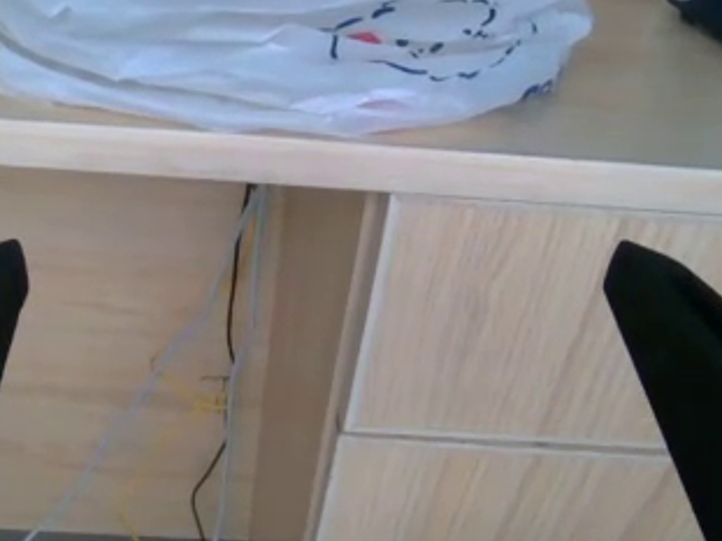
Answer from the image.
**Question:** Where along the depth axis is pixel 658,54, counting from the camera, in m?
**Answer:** It's about 0.386 m away.

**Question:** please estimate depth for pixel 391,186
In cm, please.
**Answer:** Approximately 28.7 cm.

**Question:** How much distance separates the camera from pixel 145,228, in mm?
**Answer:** 801 mm, roughly.

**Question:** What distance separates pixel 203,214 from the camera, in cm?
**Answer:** That's 79.4 cm.

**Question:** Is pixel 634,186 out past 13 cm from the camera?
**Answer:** Yes

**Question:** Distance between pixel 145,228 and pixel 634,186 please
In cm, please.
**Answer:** It's about 60.6 cm.

